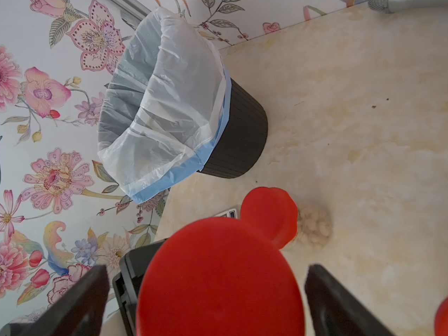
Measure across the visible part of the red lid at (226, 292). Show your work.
Actual size ≈ 6.1 cm
Endpoints: (140, 292), (299, 292)
Size in the image = 299 - 140 = 159 px
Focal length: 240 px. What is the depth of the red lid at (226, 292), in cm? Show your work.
Depth = focal length * actual size / size in the image = 240 * 6.1 / 159 = 9.2 cm
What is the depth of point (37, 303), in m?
0.602
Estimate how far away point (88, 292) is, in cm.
8.2
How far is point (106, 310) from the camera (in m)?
0.217
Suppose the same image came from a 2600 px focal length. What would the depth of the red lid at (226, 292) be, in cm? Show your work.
Depth = focal length * actual size / size in the image = 2600 * 6.1 / 159 = 99.7 cm
